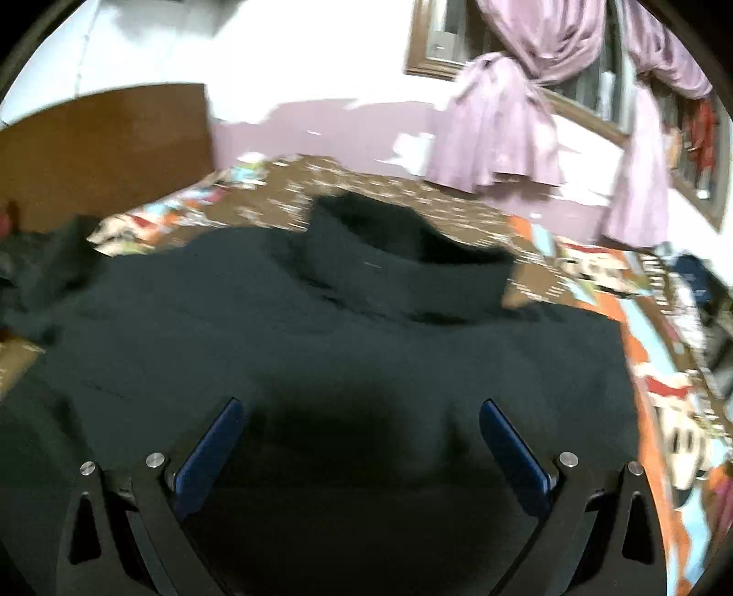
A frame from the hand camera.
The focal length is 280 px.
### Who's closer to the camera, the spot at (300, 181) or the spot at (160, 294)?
The spot at (160, 294).

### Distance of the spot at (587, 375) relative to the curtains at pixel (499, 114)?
About 88.7 centimetres.

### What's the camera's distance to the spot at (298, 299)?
About 24.8 centimetres.

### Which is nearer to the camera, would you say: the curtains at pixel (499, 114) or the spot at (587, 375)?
The spot at (587, 375).

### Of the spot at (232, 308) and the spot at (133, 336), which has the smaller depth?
The spot at (133, 336).

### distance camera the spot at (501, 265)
About 23.7 centimetres.

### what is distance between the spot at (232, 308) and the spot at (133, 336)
About 8.6 centimetres.

